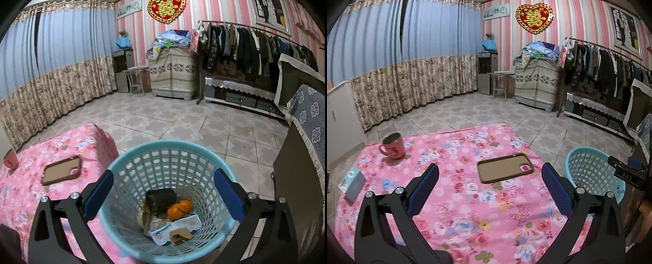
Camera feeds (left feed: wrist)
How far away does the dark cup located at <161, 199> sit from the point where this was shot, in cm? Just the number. 31
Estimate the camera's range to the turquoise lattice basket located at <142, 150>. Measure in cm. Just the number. 28
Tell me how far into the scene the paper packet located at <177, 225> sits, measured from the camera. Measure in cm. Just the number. 27
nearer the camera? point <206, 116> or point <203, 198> point <203, 198>
